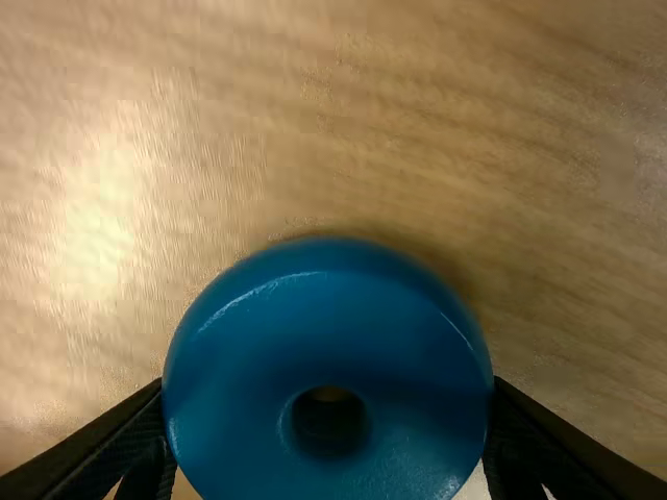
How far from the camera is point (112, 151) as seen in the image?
84mm

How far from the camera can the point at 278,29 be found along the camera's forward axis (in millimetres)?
78

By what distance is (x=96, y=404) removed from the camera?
0.325ft

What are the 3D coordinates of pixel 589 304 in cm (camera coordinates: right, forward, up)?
(6.0, 9.2, -1.2)

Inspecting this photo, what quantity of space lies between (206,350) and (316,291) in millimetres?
23

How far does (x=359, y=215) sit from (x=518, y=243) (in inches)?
1.40

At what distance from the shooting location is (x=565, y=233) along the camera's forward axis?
0.09 m

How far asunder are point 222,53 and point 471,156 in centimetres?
5.4

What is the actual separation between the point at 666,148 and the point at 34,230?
5.33 inches

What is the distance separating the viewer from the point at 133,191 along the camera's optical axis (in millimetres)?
86

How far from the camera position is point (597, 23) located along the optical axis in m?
0.08

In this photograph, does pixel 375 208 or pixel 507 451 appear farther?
pixel 375 208

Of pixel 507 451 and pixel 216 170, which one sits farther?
pixel 216 170

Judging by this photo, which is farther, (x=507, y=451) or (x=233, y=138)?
(x=233, y=138)

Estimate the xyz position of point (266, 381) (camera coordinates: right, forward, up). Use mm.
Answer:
(-11, 73, -24)

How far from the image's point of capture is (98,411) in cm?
10.0

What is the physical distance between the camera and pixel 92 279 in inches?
3.57

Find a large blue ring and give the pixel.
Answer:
[334, 328]
